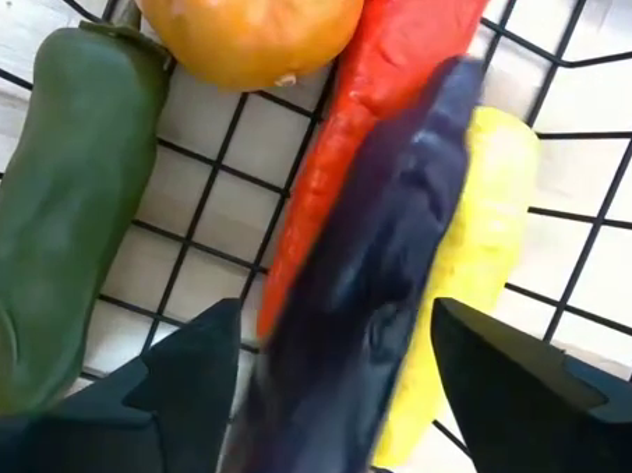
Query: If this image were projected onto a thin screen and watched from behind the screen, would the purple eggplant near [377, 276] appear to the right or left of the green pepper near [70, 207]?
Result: left
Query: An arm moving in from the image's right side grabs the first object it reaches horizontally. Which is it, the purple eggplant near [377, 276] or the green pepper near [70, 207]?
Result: the purple eggplant
